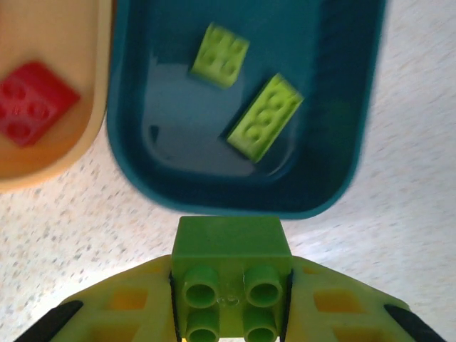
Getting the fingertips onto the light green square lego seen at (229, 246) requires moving 0.1 cm left, 1.8 cm up and 0.7 cm back.
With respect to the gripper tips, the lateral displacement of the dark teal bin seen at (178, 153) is 4.2 cm left.
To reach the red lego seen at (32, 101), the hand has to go left.
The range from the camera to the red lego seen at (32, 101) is 16.6 cm.
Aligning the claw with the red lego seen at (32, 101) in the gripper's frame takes 12.1 cm left and 3.5 cm up.
